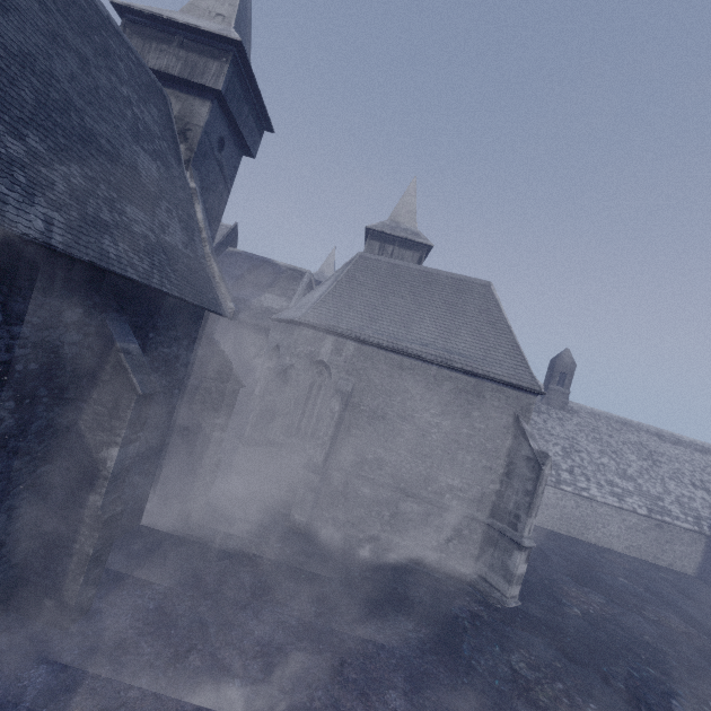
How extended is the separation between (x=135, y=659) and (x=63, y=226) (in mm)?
7877

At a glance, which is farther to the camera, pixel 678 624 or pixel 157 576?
pixel 678 624

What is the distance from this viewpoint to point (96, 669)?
6435 mm

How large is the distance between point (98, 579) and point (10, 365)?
491 centimetres

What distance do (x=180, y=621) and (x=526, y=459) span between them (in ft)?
37.2

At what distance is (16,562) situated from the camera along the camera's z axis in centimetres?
682

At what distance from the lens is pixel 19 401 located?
5910 millimetres

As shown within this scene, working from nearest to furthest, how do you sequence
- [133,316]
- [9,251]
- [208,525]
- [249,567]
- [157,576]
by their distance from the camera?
[9,251]
[133,316]
[157,576]
[249,567]
[208,525]

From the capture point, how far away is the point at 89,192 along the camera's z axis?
22.0ft

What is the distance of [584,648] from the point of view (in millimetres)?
11705

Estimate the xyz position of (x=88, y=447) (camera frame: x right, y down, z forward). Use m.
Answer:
(-5.26, 1.82, 7.11)

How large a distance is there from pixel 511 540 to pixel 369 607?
5.48 m

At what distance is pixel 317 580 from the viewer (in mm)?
10956

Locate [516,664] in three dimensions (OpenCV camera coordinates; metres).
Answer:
(4.44, 8.51, 9.96)

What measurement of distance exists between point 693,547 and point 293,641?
28693 millimetres

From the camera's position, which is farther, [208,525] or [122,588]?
[208,525]

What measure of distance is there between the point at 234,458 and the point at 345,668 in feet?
27.6

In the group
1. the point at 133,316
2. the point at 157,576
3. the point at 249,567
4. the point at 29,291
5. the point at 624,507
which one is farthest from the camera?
the point at 624,507

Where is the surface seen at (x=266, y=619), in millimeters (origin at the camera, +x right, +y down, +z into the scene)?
(-2164, 6450, 8828)

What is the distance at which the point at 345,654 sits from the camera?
8505 mm

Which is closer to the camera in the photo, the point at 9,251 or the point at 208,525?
the point at 9,251

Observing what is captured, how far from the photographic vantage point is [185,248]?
10417 mm

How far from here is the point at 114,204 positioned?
7.43m
